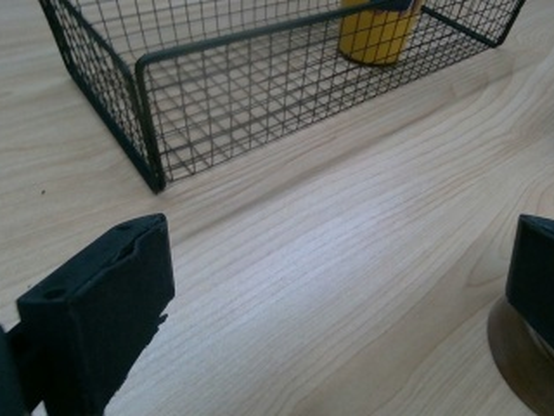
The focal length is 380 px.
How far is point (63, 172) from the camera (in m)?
0.22
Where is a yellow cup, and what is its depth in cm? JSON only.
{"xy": [374, 30], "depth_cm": 30.1}
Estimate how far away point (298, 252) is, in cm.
19.8
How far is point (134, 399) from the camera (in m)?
0.15
